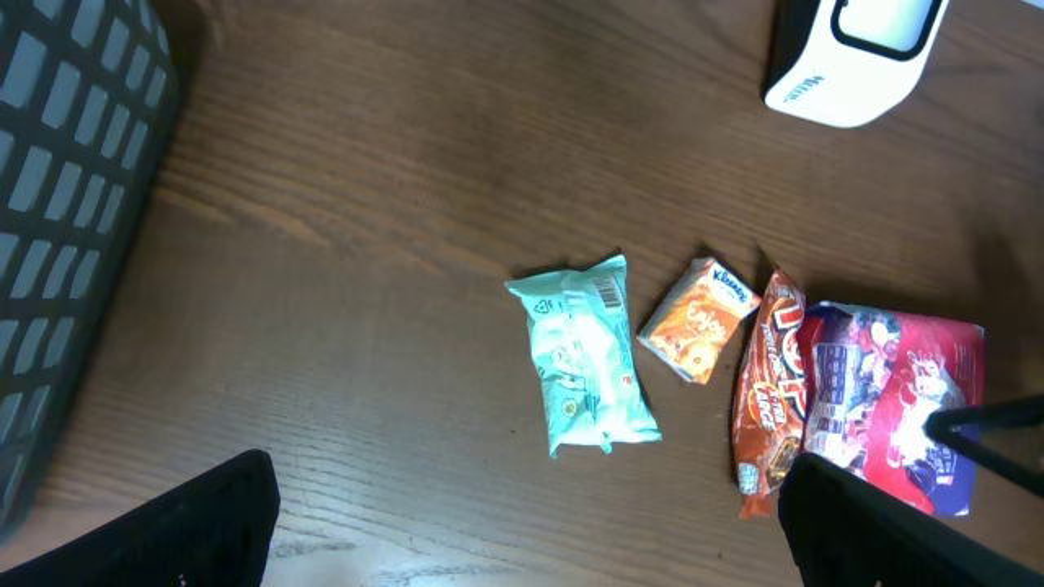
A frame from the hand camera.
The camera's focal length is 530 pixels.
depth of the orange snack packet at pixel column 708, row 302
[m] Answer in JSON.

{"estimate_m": 0.351}

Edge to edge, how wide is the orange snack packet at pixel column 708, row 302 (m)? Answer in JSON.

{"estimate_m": 0.048}

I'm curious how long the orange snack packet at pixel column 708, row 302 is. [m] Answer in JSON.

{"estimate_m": 0.072}

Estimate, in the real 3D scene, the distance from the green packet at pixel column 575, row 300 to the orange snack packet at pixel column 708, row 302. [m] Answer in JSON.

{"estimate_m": 0.090}

